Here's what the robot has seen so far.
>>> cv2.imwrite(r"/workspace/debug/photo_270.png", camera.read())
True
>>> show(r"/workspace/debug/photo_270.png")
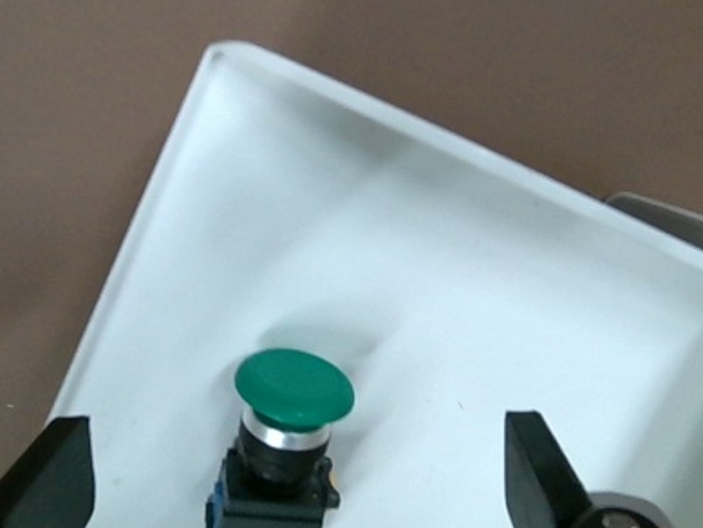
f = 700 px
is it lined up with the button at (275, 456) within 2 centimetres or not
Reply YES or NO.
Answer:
NO
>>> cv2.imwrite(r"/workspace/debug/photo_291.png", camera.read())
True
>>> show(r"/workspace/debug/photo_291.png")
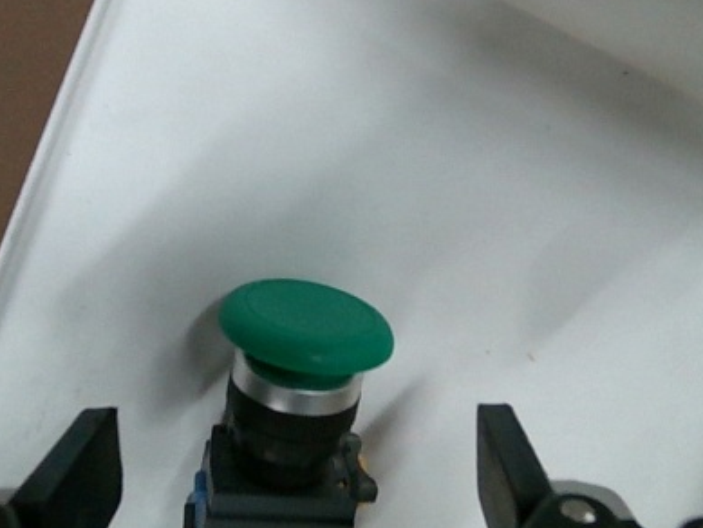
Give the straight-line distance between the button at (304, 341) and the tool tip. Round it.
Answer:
About 3 centimetres
